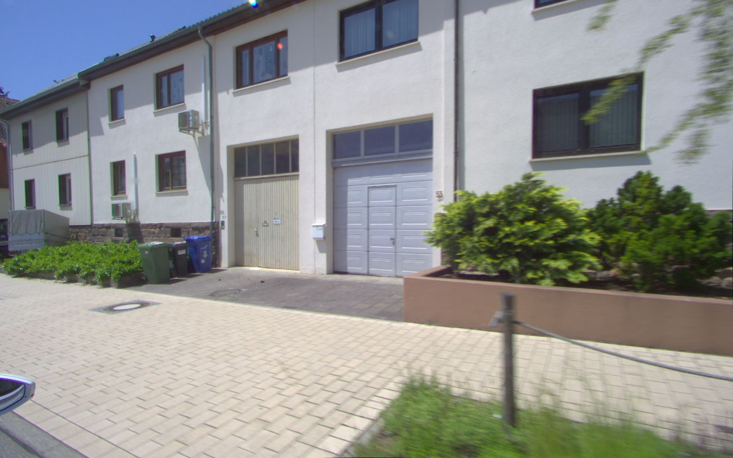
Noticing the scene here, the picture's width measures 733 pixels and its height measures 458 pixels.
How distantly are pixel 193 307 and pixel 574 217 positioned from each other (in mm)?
6586

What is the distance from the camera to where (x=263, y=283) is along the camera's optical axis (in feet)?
29.9

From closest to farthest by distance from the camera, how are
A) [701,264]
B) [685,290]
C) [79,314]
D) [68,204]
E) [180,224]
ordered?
[701,264]
[685,290]
[79,314]
[180,224]
[68,204]

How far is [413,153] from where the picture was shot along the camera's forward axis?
28.9 ft

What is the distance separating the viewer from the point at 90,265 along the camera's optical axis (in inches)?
415

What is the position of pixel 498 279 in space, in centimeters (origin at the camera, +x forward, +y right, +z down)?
(603, 212, 67)

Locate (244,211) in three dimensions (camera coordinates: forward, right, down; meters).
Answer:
(11.92, -3.90, -0.75)

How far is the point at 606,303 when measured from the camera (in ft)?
14.0

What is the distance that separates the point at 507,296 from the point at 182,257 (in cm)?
923

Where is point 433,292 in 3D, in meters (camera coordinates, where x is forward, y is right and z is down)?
(5.35, 0.94, 0.77)

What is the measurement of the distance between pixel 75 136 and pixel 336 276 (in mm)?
15024

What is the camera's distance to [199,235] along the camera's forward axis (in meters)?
11.6

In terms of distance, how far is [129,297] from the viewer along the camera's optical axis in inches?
320

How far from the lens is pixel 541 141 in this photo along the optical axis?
7522mm

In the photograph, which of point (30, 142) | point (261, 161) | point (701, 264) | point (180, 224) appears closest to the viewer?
point (701, 264)

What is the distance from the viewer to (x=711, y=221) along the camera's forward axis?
16.0 feet

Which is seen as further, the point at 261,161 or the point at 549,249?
the point at 261,161

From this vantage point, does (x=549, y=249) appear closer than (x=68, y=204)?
Yes

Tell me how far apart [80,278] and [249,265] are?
4730mm

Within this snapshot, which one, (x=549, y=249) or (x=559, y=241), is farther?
(x=559, y=241)

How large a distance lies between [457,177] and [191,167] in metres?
9.22

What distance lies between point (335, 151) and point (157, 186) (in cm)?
775

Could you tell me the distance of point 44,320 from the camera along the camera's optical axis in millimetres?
6383
